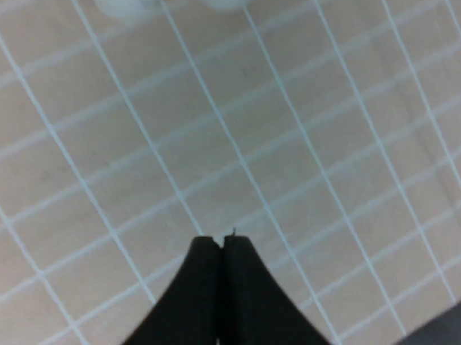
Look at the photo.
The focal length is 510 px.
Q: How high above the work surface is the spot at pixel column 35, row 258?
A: Its height is 0.000 m.
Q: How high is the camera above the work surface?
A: It's 0.313 m up.
